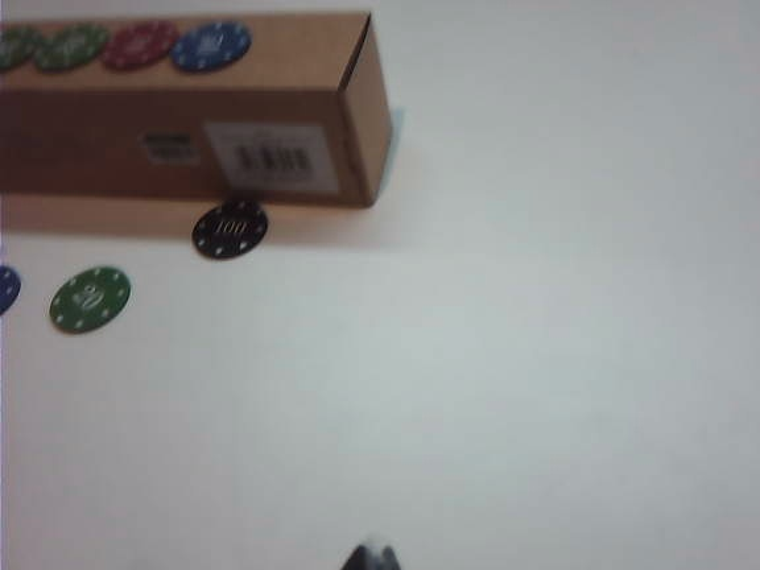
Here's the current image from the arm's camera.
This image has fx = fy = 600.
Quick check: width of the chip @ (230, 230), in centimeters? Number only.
3.9

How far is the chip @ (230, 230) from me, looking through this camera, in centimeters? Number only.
31.2

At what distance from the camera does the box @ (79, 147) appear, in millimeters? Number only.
312

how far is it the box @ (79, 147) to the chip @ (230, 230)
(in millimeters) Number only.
88

